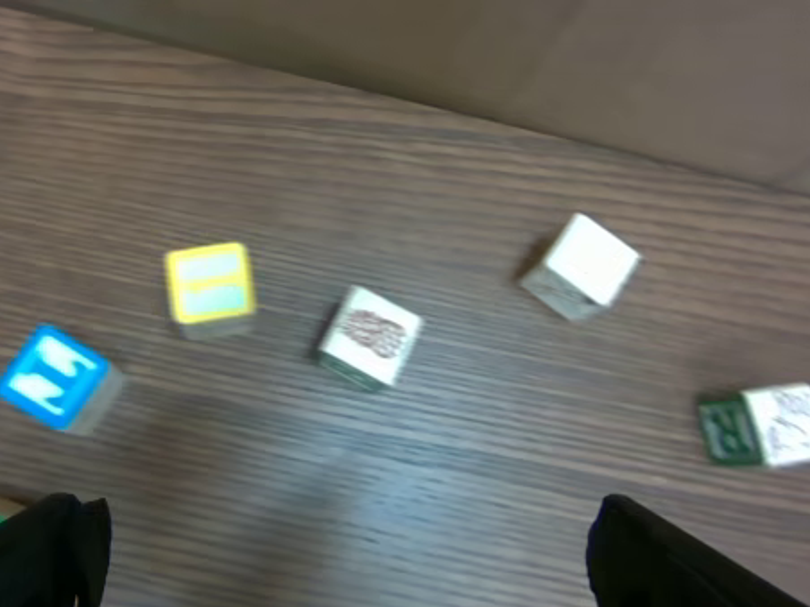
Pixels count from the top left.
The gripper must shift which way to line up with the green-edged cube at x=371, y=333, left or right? right
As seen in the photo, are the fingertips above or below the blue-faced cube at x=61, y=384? below
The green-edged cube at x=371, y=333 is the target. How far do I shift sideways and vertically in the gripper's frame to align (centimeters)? right: 1.9; down: 3.2
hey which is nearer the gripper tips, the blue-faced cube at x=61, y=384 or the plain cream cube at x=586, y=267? blue-faced cube
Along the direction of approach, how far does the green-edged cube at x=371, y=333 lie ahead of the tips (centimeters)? 13.3
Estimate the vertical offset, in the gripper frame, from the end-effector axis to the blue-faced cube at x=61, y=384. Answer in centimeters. down: 4.1
